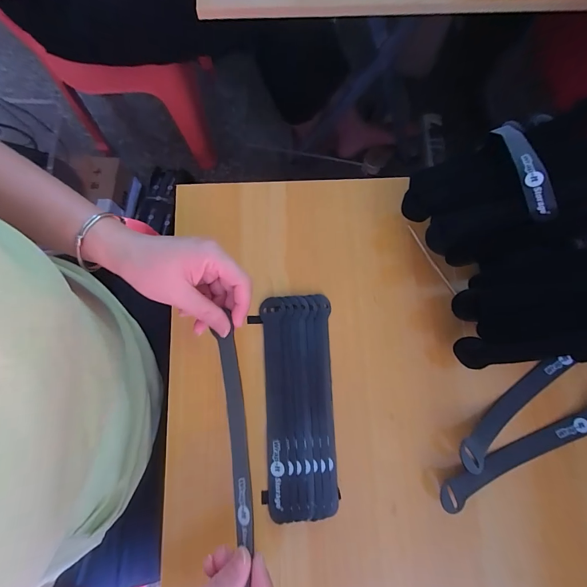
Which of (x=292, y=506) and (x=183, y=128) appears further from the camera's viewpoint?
(x=183, y=128)

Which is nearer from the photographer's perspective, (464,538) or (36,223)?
(36,223)

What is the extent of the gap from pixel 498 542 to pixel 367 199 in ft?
1.709

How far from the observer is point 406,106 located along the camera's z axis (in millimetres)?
1017

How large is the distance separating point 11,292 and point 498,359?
363 mm

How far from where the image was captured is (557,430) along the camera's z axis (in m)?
0.321

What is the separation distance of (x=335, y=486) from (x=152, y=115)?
3.489ft

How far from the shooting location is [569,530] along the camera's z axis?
43.0 centimetres

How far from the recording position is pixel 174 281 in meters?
0.260

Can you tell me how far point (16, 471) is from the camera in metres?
0.156

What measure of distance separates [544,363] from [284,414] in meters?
0.277

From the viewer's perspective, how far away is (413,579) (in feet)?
1.547

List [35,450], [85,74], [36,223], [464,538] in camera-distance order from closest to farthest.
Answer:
[35,450] → [36,223] → [464,538] → [85,74]

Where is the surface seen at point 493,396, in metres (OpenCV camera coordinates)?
(0.203, 0.105, 0.325)

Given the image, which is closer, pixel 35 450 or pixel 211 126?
pixel 35 450

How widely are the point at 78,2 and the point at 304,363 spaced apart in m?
0.704

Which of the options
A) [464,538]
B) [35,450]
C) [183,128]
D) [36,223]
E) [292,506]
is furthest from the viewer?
[183,128]

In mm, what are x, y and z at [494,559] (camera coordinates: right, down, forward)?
(282, 374, 452)

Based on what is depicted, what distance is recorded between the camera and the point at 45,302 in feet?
0.590

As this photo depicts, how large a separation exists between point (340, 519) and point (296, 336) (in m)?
0.446

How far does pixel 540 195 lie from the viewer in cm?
29.5

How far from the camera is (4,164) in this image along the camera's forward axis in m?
0.266

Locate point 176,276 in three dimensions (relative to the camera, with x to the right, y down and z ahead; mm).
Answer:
(-94, -14, 258)
